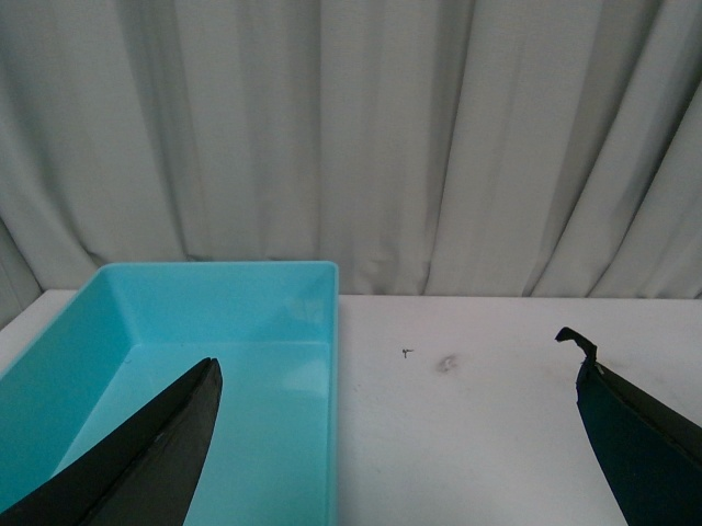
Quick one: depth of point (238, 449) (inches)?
Somewhere near 14.8 in.
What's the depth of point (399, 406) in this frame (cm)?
The depth is 42.2 cm.
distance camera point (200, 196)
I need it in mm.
About 496 mm from the camera.
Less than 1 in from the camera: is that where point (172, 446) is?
No.
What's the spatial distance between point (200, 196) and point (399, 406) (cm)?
Around 31.5 cm.
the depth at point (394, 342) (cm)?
50.2 cm from the camera.
